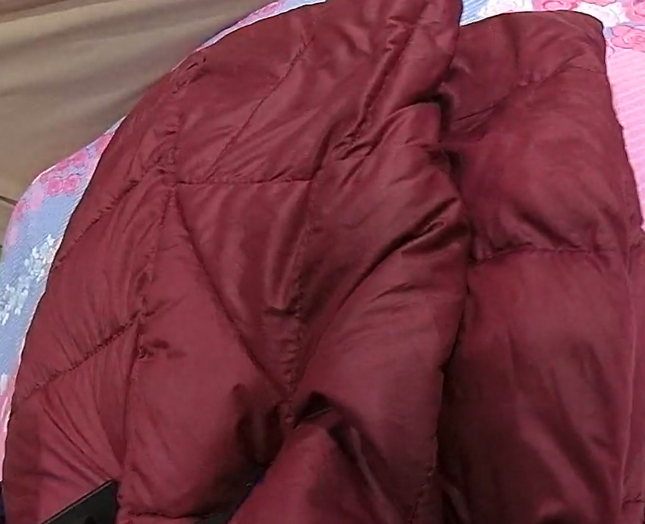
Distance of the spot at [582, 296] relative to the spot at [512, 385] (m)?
0.028 m
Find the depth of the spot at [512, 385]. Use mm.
87 mm
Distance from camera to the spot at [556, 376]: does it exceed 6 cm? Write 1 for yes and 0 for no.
1
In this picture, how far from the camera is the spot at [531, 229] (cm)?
10.9 cm
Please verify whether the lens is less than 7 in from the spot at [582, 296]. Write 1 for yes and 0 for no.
1
